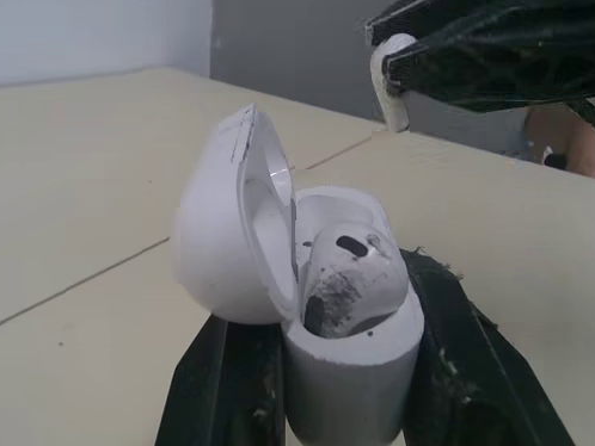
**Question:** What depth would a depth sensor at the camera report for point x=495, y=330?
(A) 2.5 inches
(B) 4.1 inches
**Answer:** A

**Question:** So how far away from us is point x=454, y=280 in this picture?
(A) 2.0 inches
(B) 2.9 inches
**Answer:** B

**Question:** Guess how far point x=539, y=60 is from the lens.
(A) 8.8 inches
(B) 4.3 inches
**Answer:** B

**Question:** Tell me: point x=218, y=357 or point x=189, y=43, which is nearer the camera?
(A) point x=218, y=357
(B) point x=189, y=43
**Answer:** A

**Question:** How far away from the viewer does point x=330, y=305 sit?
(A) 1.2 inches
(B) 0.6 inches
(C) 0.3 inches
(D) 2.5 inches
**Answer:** D

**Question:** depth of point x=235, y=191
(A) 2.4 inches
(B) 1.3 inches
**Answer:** A

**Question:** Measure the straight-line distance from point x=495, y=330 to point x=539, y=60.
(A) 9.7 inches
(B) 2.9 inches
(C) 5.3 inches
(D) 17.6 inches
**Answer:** B

